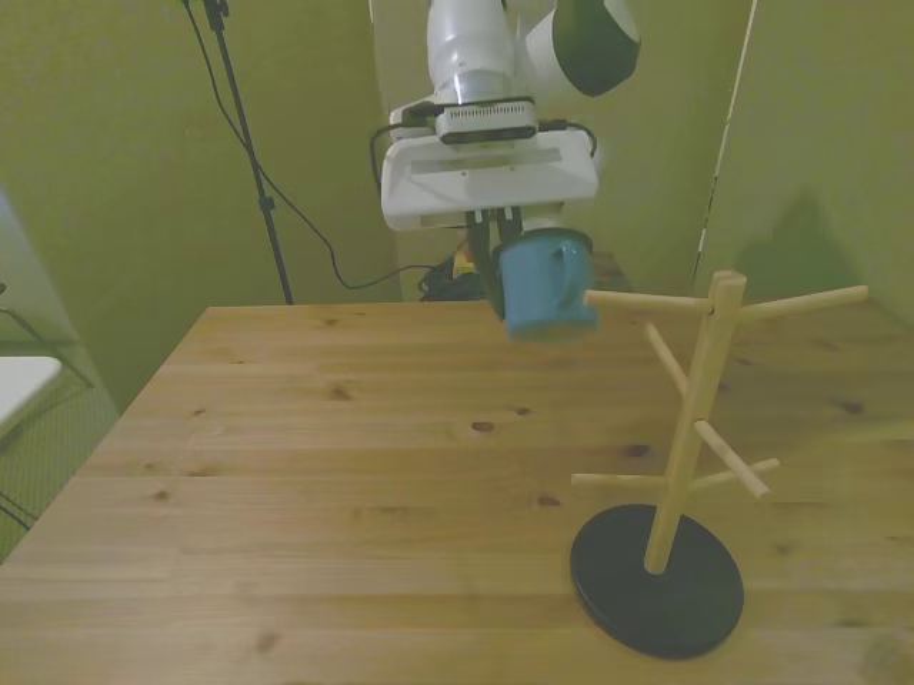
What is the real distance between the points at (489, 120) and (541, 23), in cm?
13.6
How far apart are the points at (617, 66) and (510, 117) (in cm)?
12.0
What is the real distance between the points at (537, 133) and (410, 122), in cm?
11.7
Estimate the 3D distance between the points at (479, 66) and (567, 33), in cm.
9.1
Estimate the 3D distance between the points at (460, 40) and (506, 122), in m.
0.09
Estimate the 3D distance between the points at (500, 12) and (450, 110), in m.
0.14
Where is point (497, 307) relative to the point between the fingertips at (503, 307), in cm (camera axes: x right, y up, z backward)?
-0.5, 0.0, 0.1
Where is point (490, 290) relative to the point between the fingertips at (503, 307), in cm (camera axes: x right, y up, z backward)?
-1.2, 1.4, 0.7
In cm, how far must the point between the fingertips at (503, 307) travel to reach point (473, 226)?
7.8
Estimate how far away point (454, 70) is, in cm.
51.6
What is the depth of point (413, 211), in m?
0.51
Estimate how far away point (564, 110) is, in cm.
58.3
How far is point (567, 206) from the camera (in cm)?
52.6
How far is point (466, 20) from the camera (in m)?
0.53
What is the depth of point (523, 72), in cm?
56.8
